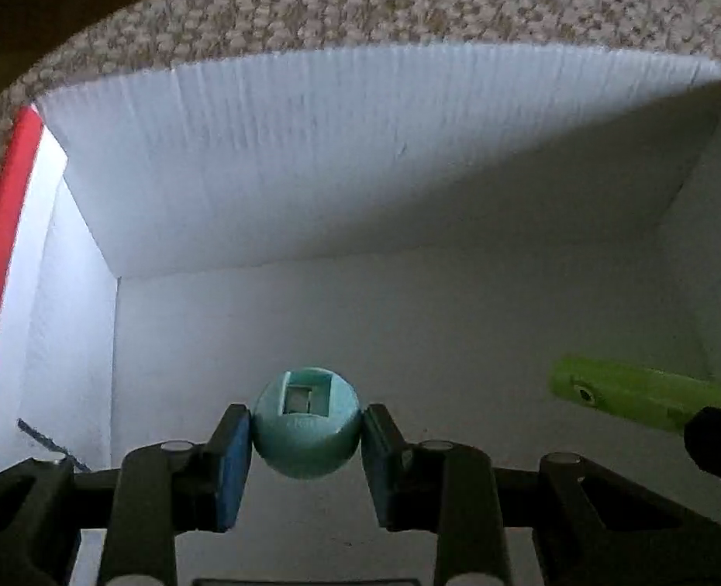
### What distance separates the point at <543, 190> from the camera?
9.5 inches

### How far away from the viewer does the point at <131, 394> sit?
8.9 inches

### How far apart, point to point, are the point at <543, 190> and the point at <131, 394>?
7.7 inches

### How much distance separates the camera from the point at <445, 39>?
14.2 inches

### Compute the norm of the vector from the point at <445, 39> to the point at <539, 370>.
9.3 inches

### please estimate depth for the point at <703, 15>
16.6 inches

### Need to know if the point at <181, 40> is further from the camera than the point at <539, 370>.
yes

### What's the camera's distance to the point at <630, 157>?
9.0 inches

